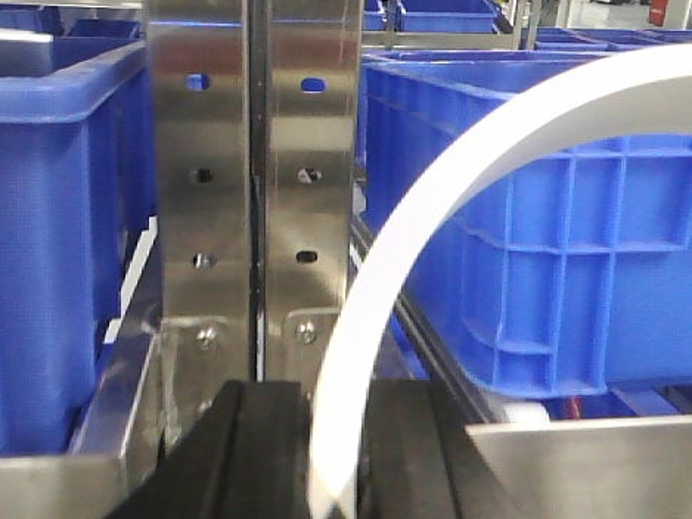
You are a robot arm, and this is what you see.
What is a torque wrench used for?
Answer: A torque wrench is used to tighten a bolt or nut to a set amount of turning force.
What is the true 3D distance from pixel (33,413) to the white curved strip at (382,298)? Roughly is fine.
Answer: Around 23 cm
Order pixel (33,413) and pixel (682,314) by distance to the camera: which is closest?
Answer: Pixel (33,413)
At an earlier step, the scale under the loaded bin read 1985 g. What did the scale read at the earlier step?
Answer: The scale read 1985 g.
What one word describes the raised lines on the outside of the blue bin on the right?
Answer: Ribbed
Estimate the camera's range to pixel (624,376). Roughly is fine.
Answer: Around 44 cm
Depth comparison between the white curved strip at (382,298) and pixel (623,320): which is farther?
Answer: Pixel (623,320)
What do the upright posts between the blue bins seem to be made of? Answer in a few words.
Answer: Shiny metal, probably steel
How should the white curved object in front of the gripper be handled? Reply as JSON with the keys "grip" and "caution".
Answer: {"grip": "hold it gently but firmly by its edge", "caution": "keep it from knocking against the posts and bins"}
